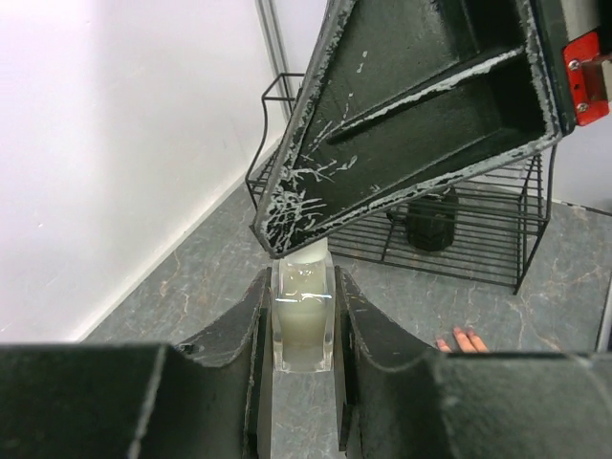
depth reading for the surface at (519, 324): 54.3 cm.
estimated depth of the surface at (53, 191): 56.7 cm.
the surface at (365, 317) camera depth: 9.9 cm.
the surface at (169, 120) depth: 69.7 cm.
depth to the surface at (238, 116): 83.7 cm.
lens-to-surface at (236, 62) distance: 78.6 cm.
